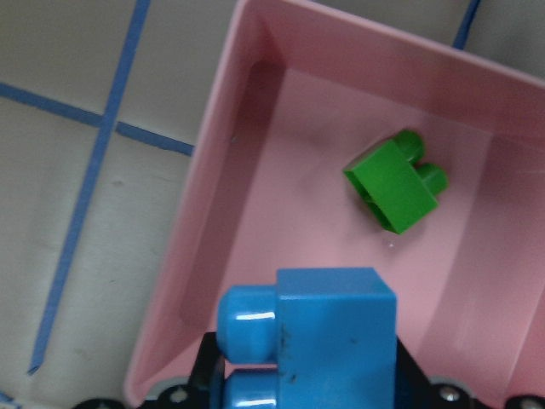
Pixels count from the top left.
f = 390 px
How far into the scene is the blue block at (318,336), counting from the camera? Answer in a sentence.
The distance between the camera and the blue block at (318,336) comes out to 124 mm.

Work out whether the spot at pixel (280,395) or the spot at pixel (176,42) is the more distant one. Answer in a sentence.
Between the spot at pixel (280,395) and the spot at pixel (176,42), the greater distance from the camera belongs to the spot at pixel (176,42).

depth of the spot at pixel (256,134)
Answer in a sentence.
From where the picture was taken, the spot at pixel (256,134) is about 315 mm away.

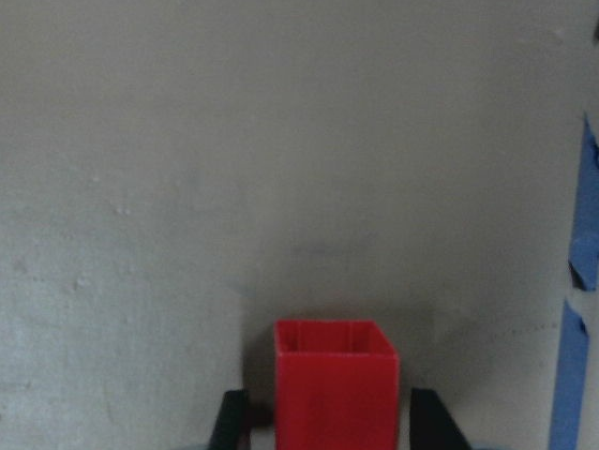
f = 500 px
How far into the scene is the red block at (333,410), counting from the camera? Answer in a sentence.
The distance between the camera and the red block at (333,410) comes out to 125 mm.

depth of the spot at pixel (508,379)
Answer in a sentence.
From where the picture was taken, the spot at pixel (508,379) is about 162 mm away.

